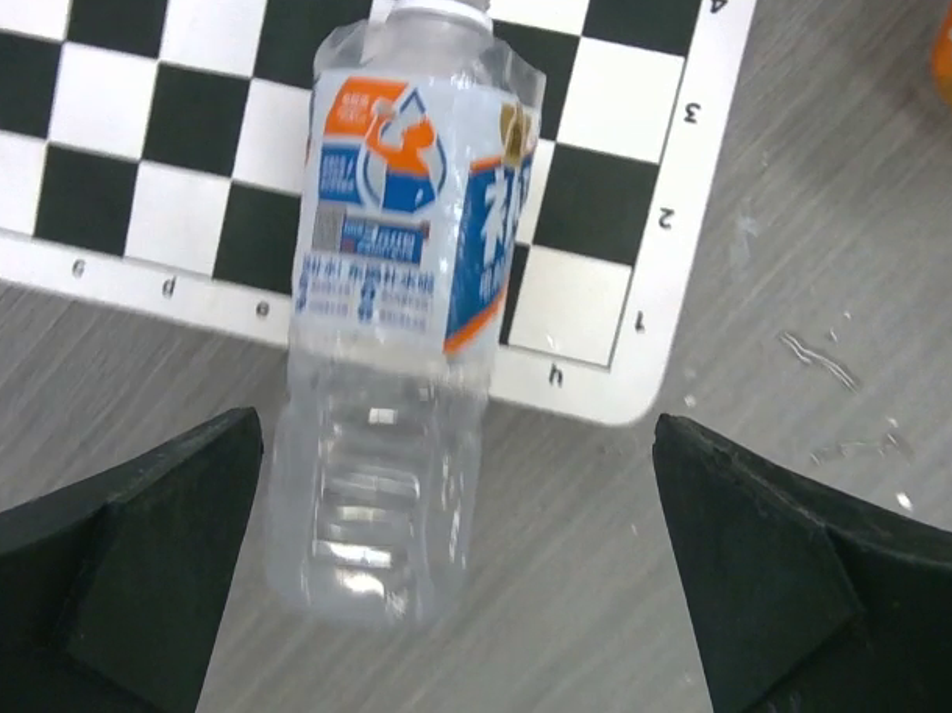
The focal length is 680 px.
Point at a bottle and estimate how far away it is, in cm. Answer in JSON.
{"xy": [426, 95], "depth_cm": 17.3}
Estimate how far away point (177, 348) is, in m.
0.26
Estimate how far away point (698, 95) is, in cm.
23.2
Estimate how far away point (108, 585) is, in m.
0.09
